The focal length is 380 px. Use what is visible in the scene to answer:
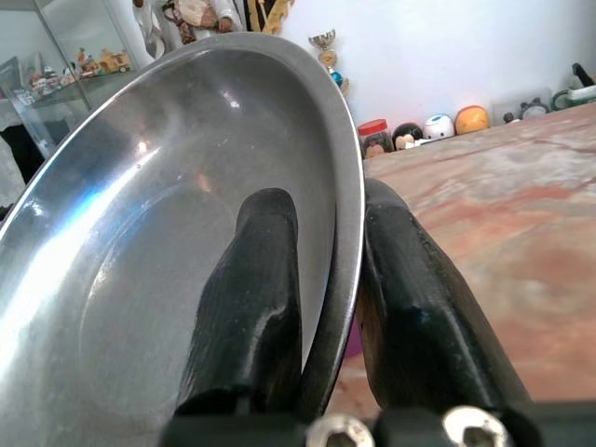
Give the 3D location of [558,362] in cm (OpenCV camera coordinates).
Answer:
(17.1, 9.3, 24.5)

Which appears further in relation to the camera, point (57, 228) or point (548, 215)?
point (548, 215)

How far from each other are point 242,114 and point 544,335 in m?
0.262

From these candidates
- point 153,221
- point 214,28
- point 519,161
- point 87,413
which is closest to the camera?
point 87,413

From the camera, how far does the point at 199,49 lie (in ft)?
0.490

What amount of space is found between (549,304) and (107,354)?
1.015 ft

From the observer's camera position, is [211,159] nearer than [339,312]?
No

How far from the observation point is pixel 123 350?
14.9cm

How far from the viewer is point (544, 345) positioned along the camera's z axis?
0.856 feet

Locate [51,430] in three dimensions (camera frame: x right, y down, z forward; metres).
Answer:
(-0.093, 0.079, 0.142)

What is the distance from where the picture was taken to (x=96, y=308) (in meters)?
0.173

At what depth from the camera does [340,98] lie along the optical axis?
97 mm

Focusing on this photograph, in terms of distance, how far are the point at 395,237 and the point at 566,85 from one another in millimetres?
1309

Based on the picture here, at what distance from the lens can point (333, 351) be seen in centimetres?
6.4

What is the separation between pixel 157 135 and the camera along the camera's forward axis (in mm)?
186

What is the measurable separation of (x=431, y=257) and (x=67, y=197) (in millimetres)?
195

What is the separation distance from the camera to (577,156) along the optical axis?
1.677 feet

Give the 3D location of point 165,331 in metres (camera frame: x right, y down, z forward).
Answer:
(-0.049, 0.041, 0.140)

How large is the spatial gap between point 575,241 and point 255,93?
0.353m

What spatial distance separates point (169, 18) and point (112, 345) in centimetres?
123.7

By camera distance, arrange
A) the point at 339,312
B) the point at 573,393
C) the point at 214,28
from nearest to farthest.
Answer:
the point at 339,312 < the point at 573,393 < the point at 214,28

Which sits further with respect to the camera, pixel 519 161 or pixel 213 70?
pixel 519 161

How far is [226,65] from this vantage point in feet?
0.478
